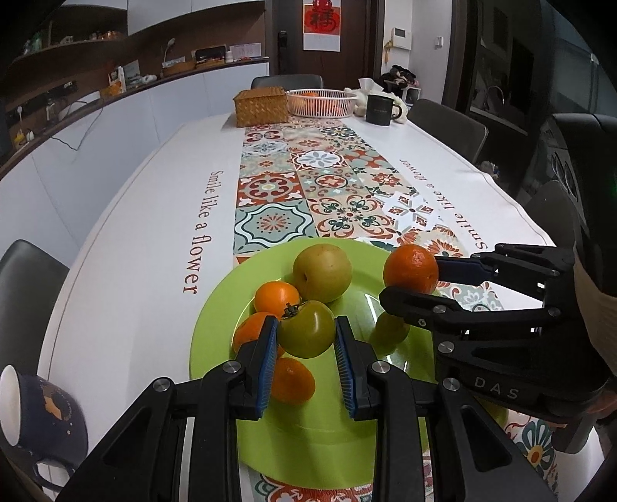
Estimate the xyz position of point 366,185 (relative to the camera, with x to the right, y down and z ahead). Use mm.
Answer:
(96, -123, 358)

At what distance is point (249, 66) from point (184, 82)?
472 mm

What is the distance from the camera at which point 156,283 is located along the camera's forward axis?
0.227 m

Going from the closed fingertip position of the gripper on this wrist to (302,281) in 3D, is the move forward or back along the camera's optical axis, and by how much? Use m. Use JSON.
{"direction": "forward", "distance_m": 0.055}

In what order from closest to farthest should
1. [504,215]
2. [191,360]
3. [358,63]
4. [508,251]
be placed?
[508,251] < [191,360] < [504,215] < [358,63]

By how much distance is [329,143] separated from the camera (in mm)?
489

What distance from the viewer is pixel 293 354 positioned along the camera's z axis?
107 mm

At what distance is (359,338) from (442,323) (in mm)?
100

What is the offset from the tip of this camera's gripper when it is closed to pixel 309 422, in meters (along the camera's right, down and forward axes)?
(0.003, 0.077, 0.009)

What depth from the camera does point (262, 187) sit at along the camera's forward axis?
1.154 ft

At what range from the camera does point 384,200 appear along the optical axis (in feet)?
1.080

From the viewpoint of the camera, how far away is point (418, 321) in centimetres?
11.7

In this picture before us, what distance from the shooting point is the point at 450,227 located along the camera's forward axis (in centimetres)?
29.4

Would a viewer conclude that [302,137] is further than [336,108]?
No

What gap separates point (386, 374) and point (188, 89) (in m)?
1.864

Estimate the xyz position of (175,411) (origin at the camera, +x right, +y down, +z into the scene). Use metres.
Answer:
(-0.044, 0.050, 0.059)

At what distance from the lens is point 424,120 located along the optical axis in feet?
2.160

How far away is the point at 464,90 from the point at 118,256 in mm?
2094

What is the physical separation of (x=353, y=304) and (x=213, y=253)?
0.164 metres

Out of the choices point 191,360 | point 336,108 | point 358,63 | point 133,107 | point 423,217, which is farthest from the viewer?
point 358,63

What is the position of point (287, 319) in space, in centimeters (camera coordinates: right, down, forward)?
(-0.9, 2.6, 10.9)

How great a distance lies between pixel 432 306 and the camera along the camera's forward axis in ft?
0.369

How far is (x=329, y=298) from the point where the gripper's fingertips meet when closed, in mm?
62

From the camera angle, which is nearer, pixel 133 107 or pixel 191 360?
pixel 191 360

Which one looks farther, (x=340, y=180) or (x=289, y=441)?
(x=340, y=180)

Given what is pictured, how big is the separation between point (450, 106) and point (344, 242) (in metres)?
1.840

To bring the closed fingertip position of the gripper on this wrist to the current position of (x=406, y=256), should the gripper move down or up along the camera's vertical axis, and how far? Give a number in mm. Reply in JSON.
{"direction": "up", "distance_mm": 39}
